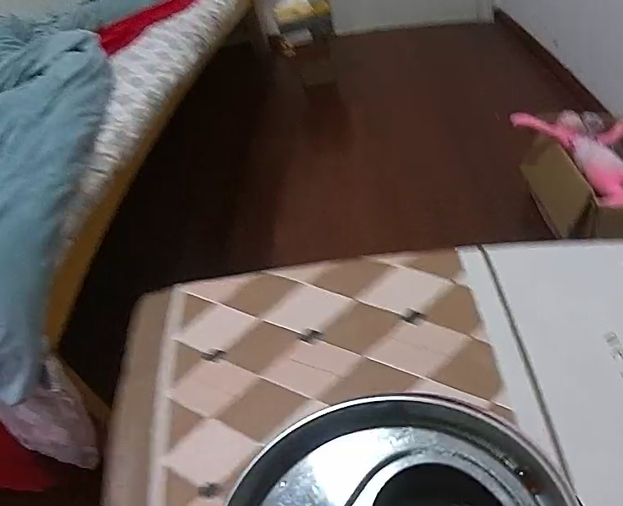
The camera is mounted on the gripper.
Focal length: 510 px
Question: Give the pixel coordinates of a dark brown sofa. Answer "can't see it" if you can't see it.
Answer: can't see it

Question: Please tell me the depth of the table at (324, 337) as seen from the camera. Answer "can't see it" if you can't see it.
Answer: 40.0 centimetres

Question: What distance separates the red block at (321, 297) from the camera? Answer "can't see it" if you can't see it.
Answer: can't see it

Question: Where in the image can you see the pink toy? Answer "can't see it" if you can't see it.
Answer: (611, 181)

